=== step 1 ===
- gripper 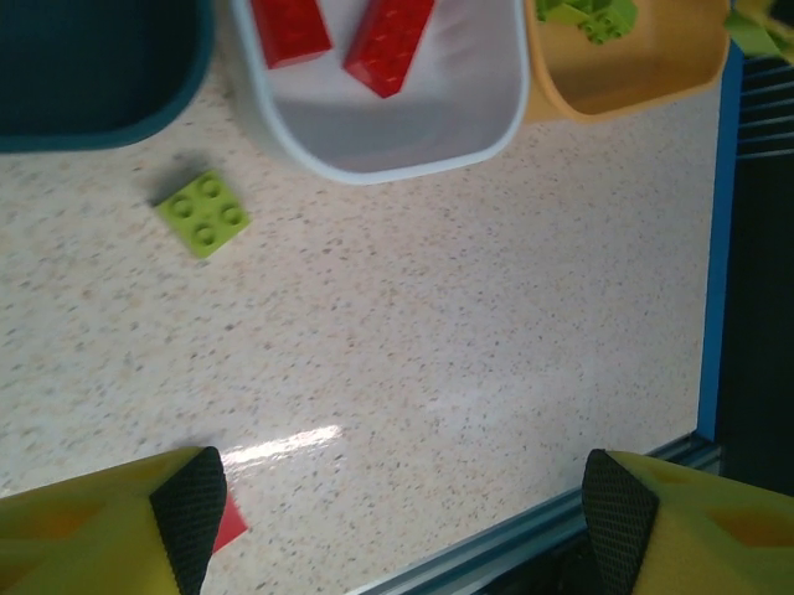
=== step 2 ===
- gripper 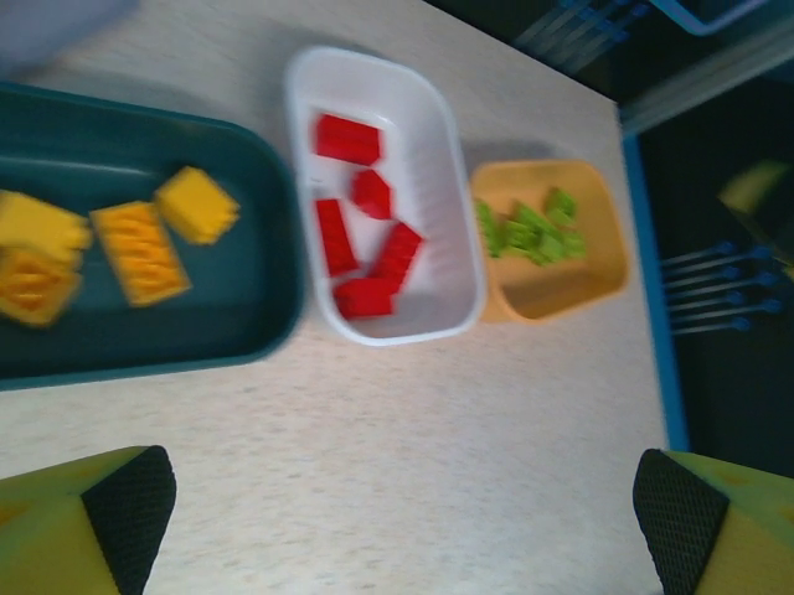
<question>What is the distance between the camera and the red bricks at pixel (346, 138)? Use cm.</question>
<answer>43.4 cm</answer>
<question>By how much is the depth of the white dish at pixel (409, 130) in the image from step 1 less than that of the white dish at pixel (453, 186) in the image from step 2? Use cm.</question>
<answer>13.9 cm</answer>
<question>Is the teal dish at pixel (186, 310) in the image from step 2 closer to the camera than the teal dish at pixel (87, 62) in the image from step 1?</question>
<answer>nope</answer>
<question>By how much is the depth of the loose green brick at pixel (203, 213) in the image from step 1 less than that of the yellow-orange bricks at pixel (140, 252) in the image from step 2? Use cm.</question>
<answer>8.9 cm</answer>
